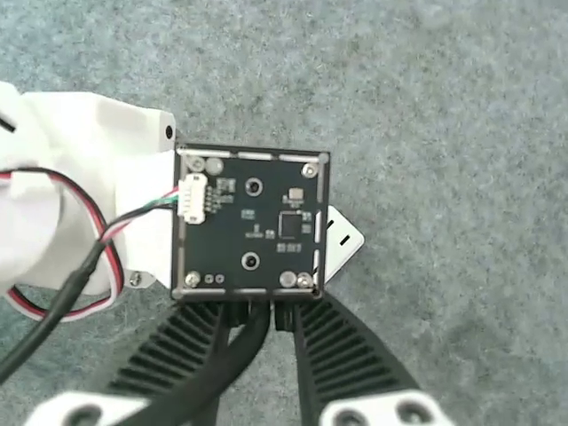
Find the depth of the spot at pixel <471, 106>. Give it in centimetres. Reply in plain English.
I'd estimate 26.1 cm.
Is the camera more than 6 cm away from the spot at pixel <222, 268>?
yes
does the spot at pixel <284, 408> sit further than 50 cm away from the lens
no
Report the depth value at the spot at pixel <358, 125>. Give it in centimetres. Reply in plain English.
Maybe 25.1 cm.
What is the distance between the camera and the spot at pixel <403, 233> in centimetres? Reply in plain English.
Around 24.2 cm.
